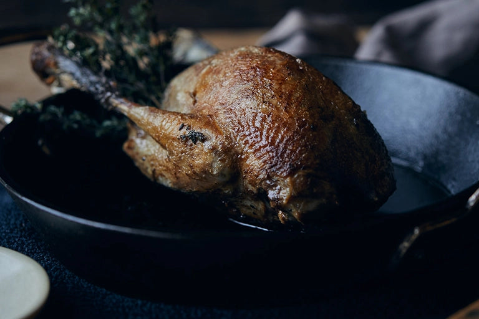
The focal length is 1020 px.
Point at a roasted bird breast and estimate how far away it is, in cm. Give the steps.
Position in the image: (261, 140)
Edge pixels: (37, 70), (393, 170)
Apparent size = √((393 - 37)² + (170 - 70)²) = 370 px
Actual size ≈ 17.9 cm
Distance = focal length × actual size / apparent size = 1020 × 17.9 / 370 = 49.3 cm
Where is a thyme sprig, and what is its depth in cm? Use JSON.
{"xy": [108, 46], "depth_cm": 60.9}
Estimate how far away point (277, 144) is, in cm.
47.9
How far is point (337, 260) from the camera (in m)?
0.44
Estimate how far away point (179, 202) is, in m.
0.54
